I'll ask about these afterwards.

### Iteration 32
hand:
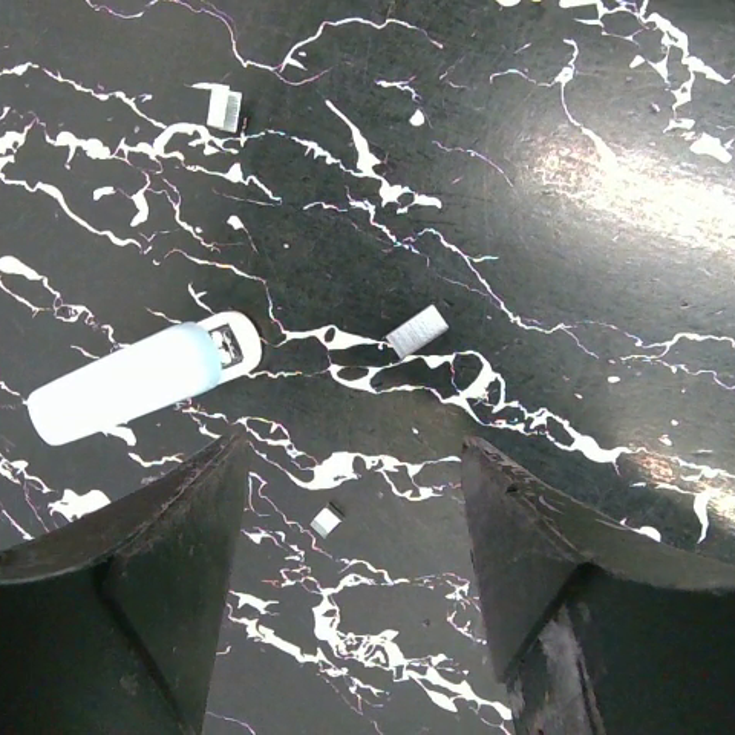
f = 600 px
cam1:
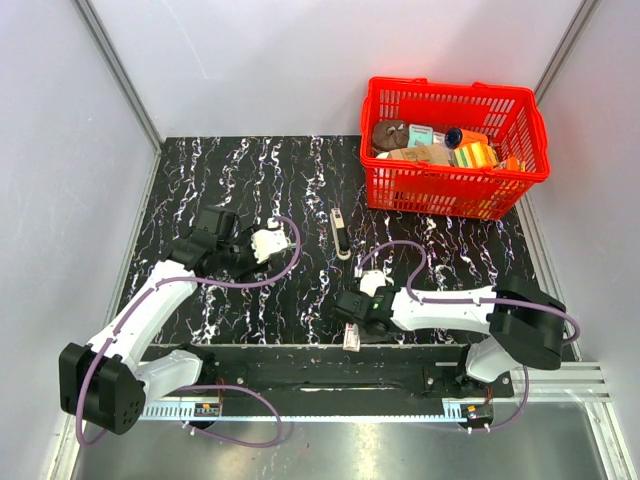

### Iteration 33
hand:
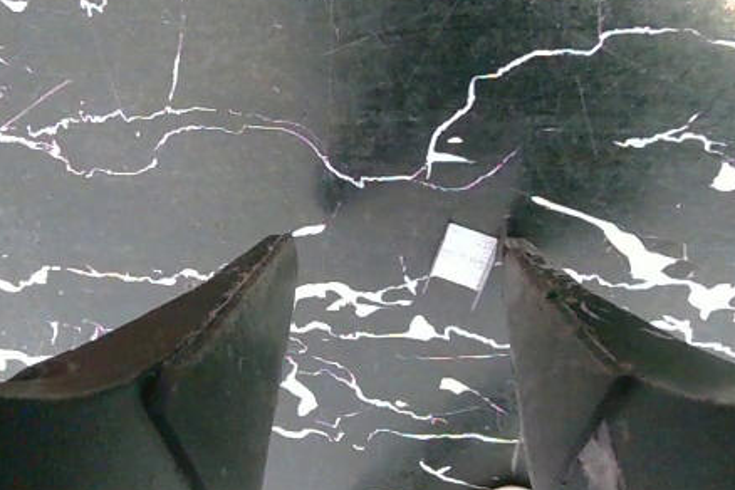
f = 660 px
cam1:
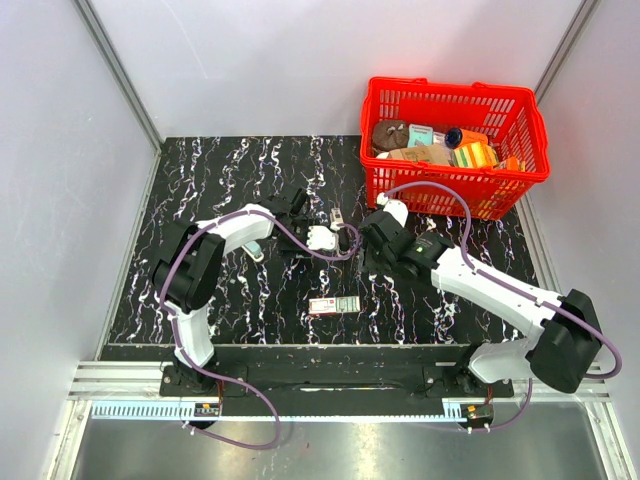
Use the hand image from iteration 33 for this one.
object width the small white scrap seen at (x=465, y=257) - 1.3 centimeters.
